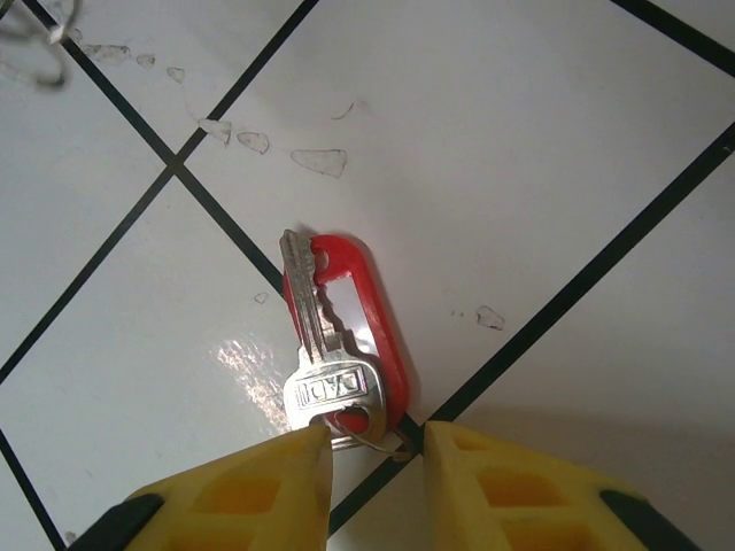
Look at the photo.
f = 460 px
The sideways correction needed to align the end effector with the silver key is 0.4 in left.
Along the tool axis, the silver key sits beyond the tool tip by 0.6 in.
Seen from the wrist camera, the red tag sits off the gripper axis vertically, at 1.1 in up.
